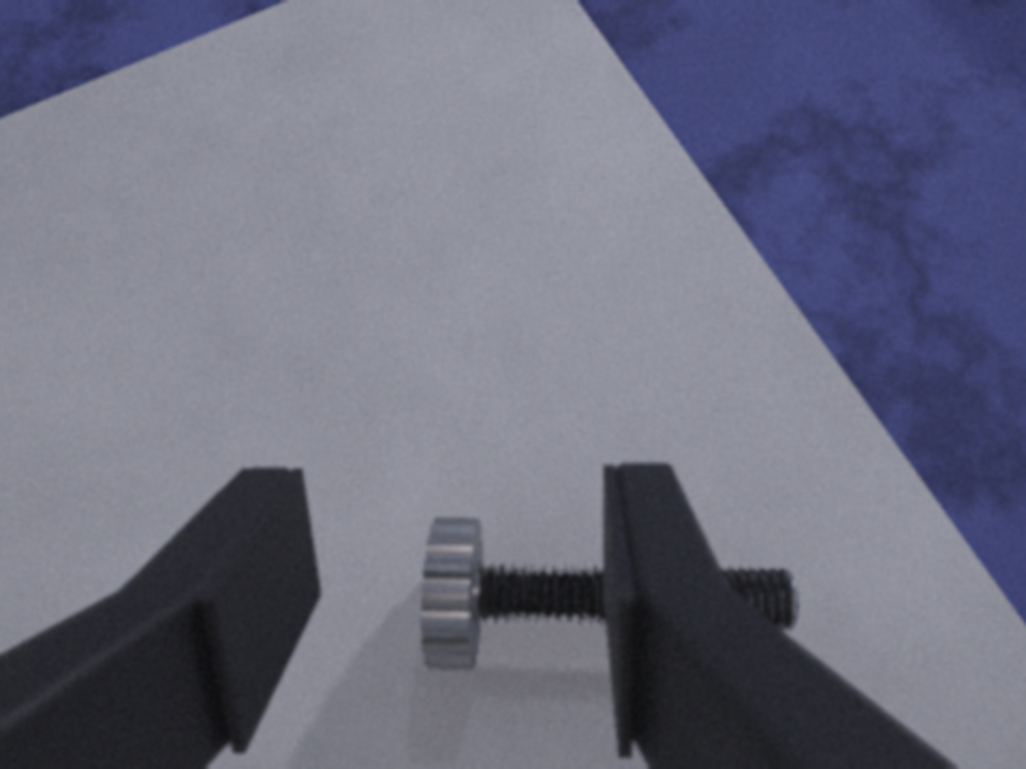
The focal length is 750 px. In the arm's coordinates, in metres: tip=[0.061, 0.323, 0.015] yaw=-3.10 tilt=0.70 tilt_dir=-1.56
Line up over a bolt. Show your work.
Bolt: at (537, 594)
Where the gripper would land if lowered vertically: (490, 575)
Gap right in the picture: about 0.011 m
Gap up in the picture: about -0.005 m
Picture right, in the arm's axes = (cos(yaw), sin(yaw)) = (cos(-3.10), sin(-3.10)) = (-0.999, -0.042)
Picture up, in the arm's axes = (-sin(yaw), cos(yaw)) = (0.042, -0.999)
Move = gap right * picture right + gap up * picture up = 0.011 * (-0.999, -0.042) + (-0.005) * (0.042, -0.999) = (-0.011, 0.005) m
Goal = tip + move = (0.061, 0.323) + (-0.011, 0.005) = (0.050, 0.328) m
Length of the move = sqrt((-0.011)^2 + 0.005^2) = 0.012 m
Lined up before moving (within 0.02 m)? 0.012 < 0.02, so yes
